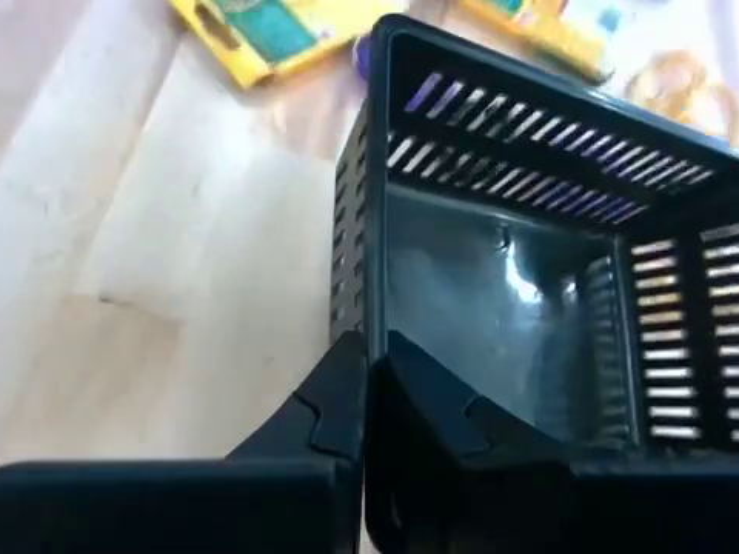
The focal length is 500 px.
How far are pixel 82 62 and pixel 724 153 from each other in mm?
261

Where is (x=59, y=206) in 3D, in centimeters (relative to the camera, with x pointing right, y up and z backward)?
(-12.5, 2.8, -19.3)

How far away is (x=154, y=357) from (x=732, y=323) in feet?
0.683

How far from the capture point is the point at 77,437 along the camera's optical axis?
0.551 ft

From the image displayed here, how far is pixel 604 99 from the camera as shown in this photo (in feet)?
0.513

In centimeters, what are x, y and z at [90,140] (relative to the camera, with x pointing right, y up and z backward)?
(-12.0, 5.9, -20.7)

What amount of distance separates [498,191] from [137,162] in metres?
0.150

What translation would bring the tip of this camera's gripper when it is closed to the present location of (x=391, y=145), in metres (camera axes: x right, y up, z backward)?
(0.005, 0.061, -0.056)

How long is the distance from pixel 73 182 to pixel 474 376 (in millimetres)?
176

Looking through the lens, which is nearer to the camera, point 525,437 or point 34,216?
point 525,437

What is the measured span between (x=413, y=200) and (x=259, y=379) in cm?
9.0

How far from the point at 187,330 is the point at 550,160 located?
14.7 cm

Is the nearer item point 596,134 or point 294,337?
point 596,134

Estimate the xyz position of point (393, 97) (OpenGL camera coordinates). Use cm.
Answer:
(0.7, 5.3, -14.9)

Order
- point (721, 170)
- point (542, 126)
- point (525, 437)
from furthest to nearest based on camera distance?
point (721, 170)
point (542, 126)
point (525, 437)

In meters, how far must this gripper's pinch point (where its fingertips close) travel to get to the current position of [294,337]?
0.101

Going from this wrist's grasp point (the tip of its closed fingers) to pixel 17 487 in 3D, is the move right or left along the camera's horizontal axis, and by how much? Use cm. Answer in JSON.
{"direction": "left", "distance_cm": 2.6}

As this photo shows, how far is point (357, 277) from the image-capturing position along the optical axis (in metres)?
0.112

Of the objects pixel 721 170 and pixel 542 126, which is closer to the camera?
pixel 542 126

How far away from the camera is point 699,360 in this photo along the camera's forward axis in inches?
7.51

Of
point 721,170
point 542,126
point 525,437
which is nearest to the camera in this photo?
point 525,437

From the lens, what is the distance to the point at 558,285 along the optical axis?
20.3 cm

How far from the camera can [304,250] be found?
0.720 ft

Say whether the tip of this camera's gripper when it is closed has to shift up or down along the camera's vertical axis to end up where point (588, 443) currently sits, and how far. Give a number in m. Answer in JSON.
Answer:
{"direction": "down", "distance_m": 0.043}

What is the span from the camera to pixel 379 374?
93 mm

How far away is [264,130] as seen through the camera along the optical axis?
23.5 cm

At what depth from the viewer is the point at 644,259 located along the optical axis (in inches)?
8.41
